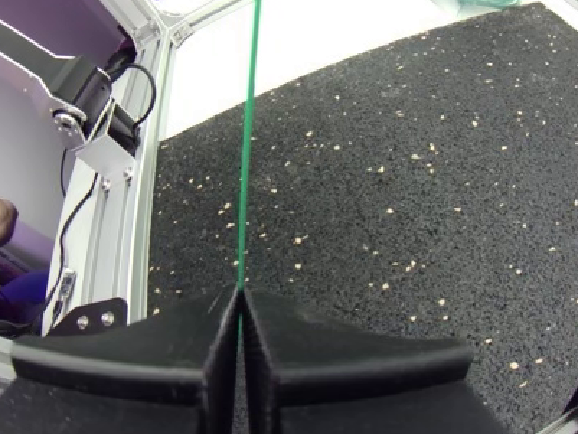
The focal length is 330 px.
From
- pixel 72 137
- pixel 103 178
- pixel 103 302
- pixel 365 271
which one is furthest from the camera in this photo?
pixel 103 178

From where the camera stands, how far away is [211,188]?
1.079 ft

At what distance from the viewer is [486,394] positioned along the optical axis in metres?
0.160

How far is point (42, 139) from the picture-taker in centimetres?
117.5

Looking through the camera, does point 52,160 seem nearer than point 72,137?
No

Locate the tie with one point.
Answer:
(247, 142)

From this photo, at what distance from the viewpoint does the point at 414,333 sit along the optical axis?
0.655 feet

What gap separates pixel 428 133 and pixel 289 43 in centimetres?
27.3

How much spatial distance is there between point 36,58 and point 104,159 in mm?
153

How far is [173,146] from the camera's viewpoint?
0.390 meters

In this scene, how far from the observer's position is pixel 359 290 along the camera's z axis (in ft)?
0.749

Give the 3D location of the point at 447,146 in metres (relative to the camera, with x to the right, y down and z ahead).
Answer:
(0.137, -0.058, 0.253)

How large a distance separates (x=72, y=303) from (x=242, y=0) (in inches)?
24.77

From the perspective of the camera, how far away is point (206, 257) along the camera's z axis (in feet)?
0.953

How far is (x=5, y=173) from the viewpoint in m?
0.988

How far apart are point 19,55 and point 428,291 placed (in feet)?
1.474

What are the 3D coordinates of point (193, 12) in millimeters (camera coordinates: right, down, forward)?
(-187, -431, 570)
